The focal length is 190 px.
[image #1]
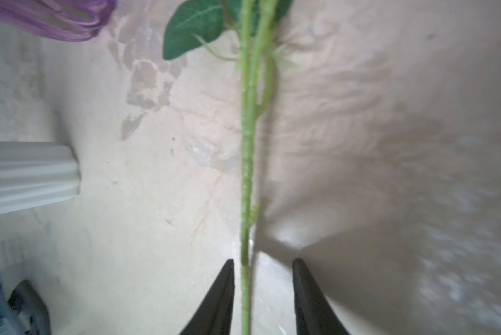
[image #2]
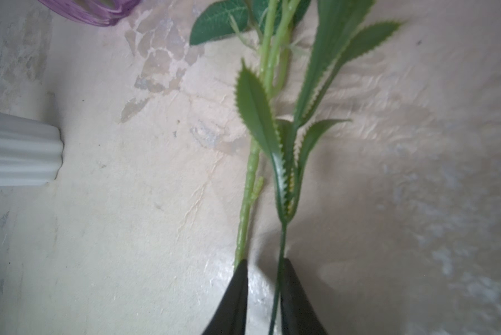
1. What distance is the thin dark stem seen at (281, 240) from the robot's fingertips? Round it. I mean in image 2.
It's 2 cm.
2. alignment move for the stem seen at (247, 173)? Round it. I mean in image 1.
1 cm left and 4 cm up to line up with the stem seen at (247, 173).
